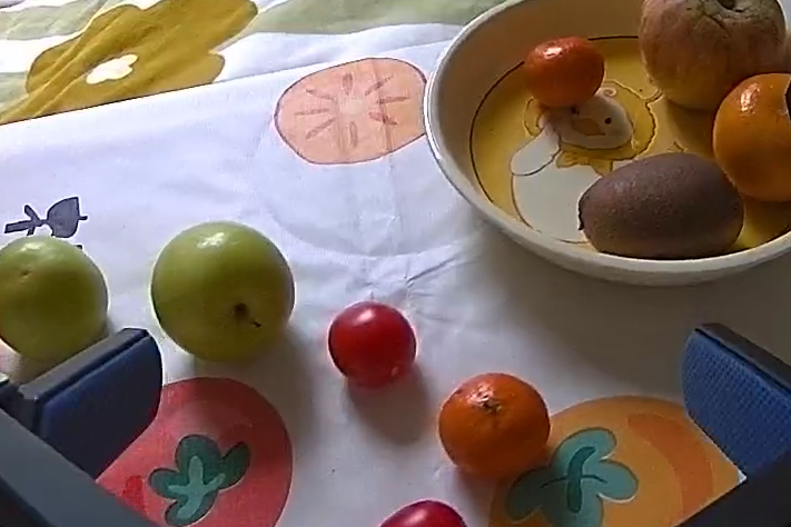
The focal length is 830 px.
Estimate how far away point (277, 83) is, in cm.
44.3
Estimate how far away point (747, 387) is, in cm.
11.5
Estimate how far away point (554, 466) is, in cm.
26.9
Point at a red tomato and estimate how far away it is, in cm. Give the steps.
Pixel: (369, 337)
Endpoints: (351, 306), (392, 380)
Span in the image = sqrt((392 - 351)**2 + (380 - 306)**2) = 85 px
Real span ~ 3.1 cm
Depth = focal length * real span / span in the image = 830 * 3.1 / 85 = 30.3 cm
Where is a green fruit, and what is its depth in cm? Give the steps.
Pixel: (221, 281)
Endpoints: (151, 291), (294, 291)
Span in the image = 294 - 151 = 143 px
Real span ~ 5.3 cm
Depth = focal length * real span / span in the image = 830 * 5.3 / 143 = 30.8 cm
